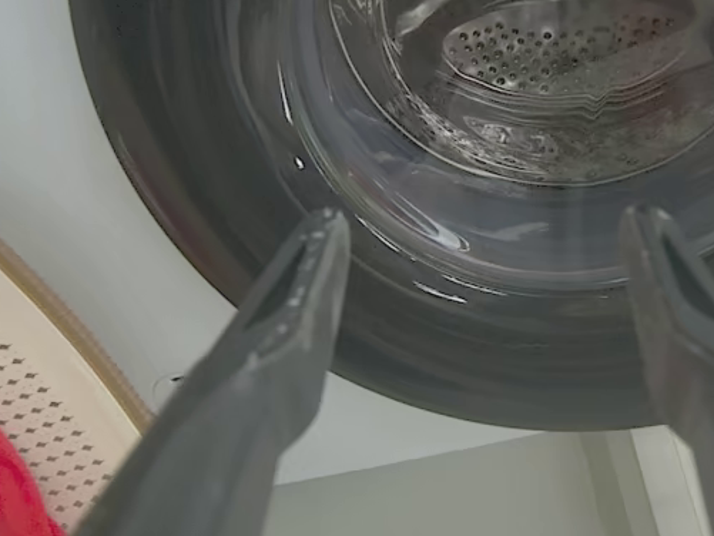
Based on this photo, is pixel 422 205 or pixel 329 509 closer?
pixel 422 205

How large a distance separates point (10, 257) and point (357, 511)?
0.60 metres

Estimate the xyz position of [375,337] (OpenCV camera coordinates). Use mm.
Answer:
(14, 45, 479)

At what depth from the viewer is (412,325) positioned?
1.552 ft

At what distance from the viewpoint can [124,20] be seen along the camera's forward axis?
0.39 m

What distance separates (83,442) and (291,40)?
322mm

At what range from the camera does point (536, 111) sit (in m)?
0.44

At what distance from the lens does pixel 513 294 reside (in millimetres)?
454

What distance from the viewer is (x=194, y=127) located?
1.385 ft

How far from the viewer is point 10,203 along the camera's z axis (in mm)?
560

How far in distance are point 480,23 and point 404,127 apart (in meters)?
0.09

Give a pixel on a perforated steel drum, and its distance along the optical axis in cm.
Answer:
(562,53), 41.2 cm

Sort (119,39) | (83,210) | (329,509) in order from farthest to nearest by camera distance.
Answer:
1. (329,509)
2. (83,210)
3. (119,39)

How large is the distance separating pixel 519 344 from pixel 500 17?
21.3cm

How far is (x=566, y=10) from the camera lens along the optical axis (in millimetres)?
392

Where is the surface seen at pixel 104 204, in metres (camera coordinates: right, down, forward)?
(-0.174, -0.047, 0.534)

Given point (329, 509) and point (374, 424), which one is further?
point (329, 509)

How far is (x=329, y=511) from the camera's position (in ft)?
2.96
